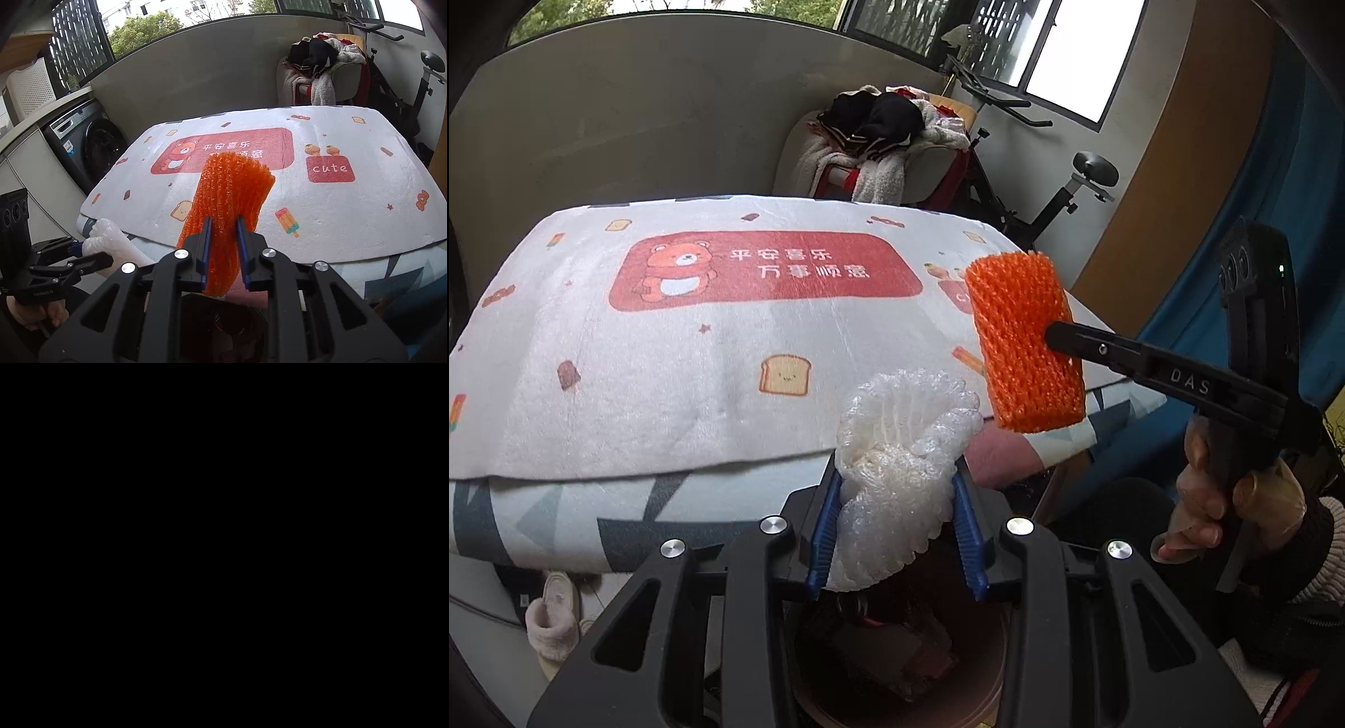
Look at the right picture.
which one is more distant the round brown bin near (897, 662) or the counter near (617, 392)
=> the round brown bin
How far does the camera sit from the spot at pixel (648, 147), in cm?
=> 71.1cm
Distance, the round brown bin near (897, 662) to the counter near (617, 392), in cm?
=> 44.5cm
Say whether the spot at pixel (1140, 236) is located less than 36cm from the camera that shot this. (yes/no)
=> no
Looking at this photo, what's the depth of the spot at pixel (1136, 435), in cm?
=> 71.3cm
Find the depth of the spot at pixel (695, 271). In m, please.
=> 0.330m
